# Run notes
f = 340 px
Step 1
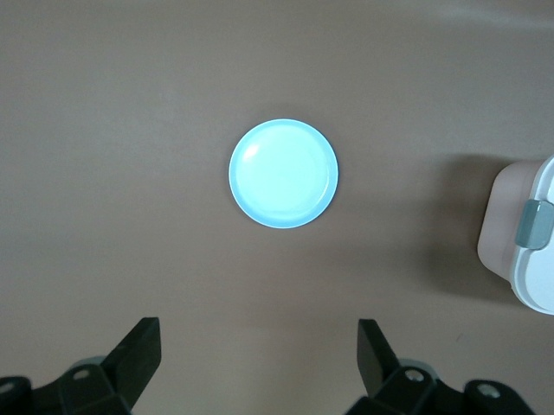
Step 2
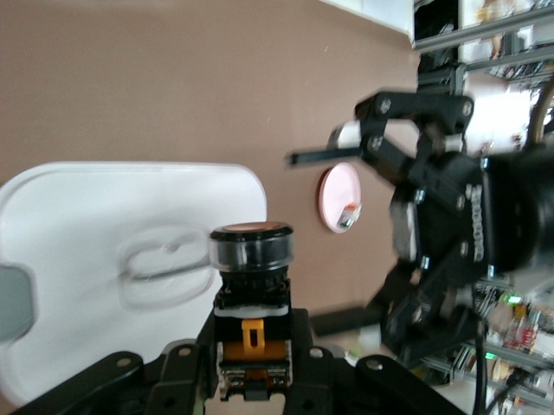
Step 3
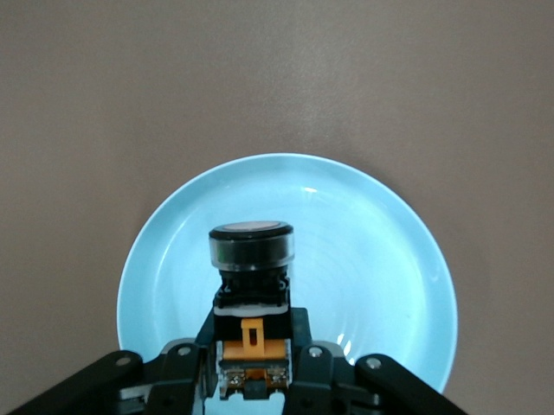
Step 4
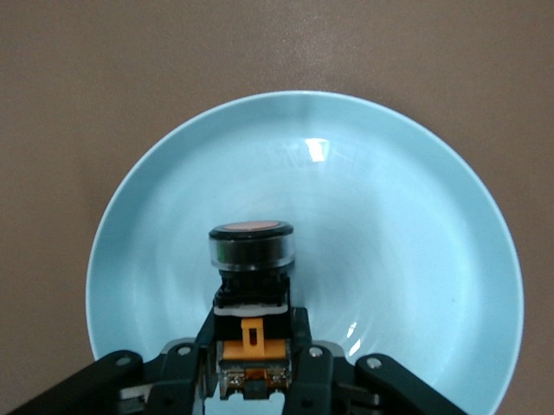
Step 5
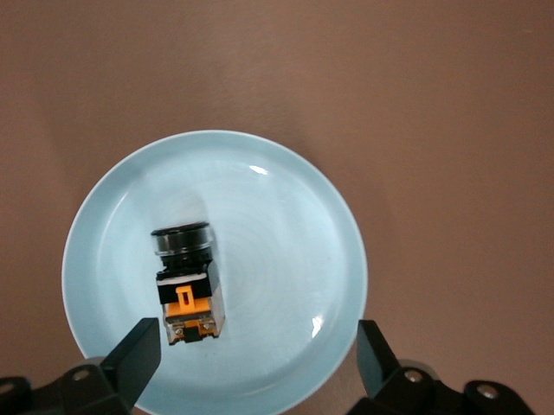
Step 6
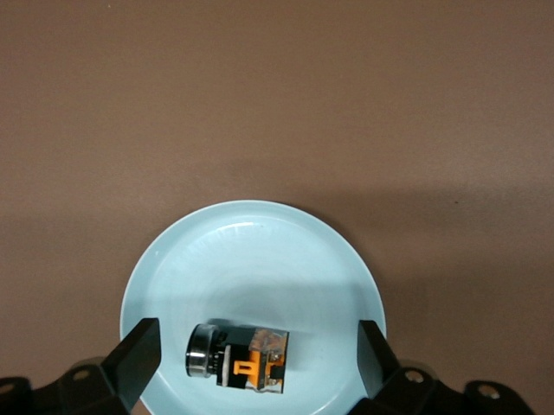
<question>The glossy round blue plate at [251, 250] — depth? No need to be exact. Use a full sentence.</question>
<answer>The glossy round blue plate at [251, 250] lies at roughly 246 millimeters from the camera.</answer>
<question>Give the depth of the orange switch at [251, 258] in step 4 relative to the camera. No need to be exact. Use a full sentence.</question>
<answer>The camera sees the orange switch at [251, 258] in step 4 at a depth of 124 millimeters.</answer>
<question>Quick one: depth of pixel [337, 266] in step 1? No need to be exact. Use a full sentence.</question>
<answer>Pixel [337, 266] in step 1 has a depth from the camera of 611 millimeters.</answer>
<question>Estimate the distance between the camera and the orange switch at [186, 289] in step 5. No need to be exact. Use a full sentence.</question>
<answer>The z-distance from the camera to the orange switch at [186, 289] in step 5 is 187 millimeters.</answer>
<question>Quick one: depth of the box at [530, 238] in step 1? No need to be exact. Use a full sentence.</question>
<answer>Relative to the camera, the box at [530, 238] in step 1 sits at a depth of 443 millimeters.</answer>
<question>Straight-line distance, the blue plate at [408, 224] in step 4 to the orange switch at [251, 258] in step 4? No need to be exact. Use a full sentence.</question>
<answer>In the real scene, the blue plate at [408, 224] in step 4 and the orange switch at [251, 258] in step 4 are separated by 74 millimeters, point to point.</answer>
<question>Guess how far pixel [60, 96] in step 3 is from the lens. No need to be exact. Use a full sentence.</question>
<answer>Pixel [60, 96] in step 3 lies at roughly 199 millimeters from the camera.</answer>
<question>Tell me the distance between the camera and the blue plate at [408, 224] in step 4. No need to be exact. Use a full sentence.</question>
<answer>The blue plate at [408, 224] in step 4 appears at a camera distance of 151 millimeters.</answer>
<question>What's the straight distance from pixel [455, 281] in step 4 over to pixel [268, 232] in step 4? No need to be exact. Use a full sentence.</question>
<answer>From pixel [455, 281] in step 4 to pixel [268, 232] in step 4 it is 91 millimeters.</answer>
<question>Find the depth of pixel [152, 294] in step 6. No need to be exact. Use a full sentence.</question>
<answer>Looking through the camera, pixel [152, 294] in step 6 is about 249 millimeters away.</answer>
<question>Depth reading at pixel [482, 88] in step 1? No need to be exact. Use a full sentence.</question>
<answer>The camera is separated from pixel [482, 88] in step 1 by 568 millimeters.</answer>
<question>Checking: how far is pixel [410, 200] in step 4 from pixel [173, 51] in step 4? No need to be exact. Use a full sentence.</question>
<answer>distance from pixel [410, 200] in step 4 to pixel [173, 51] in step 4 is roughly 128 millimeters</answer>
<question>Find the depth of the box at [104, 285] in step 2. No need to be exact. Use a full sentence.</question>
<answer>The box at [104, 285] in step 2 sits 340 millimeters from the camera.</answer>
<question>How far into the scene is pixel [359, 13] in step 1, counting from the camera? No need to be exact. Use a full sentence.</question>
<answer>The camera is separated from pixel [359, 13] in step 1 by 554 millimeters.</answer>
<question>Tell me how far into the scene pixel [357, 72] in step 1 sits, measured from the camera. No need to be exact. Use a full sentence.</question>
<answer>From where the picture was taken, pixel [357, 72] in step 1 is about 567 millimeters away.</answer>
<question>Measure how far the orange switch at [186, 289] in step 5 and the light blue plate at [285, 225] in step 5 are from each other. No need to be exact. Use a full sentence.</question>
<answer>The Euclidean distance from the orange switch at [186, 289] in step 5 to the light blue plate at [285, 225] in step 5 measures 74 millimeters.</answer>
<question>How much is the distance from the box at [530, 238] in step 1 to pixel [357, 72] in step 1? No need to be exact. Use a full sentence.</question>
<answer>A string stretched from the box at [530, 238] in step 1 to pixel [357, 72] in step 1 would measure 361 millimeters.</answer>
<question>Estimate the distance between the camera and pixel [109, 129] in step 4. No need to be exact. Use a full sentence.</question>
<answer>The camera sees pixel [109, 129] in step 4 at a depth of 160 millimeters.</answer>
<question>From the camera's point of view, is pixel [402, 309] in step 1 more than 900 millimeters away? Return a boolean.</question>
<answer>false</answer>
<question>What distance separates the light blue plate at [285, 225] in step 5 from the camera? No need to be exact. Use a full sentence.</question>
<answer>The light blue plate at [285, 225] in step 5 sits 221 millimeters from the camera.</answer>
